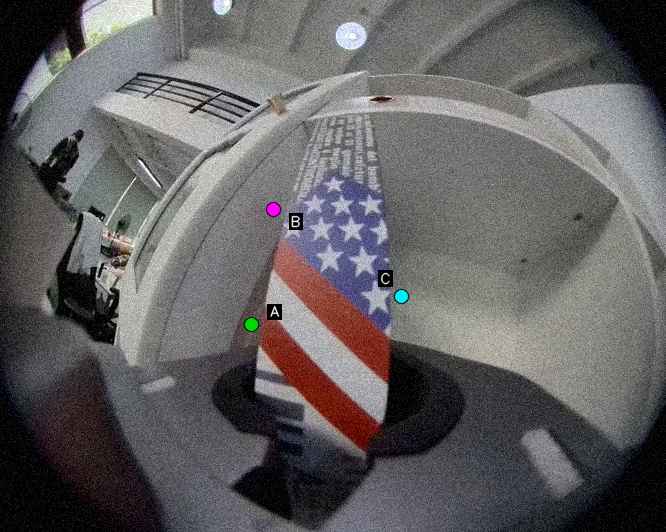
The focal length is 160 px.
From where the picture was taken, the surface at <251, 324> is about 13.6 cm away.
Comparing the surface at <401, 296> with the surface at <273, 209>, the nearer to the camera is the surface at <273, 209>.
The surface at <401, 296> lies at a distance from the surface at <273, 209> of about 24.7 cm.
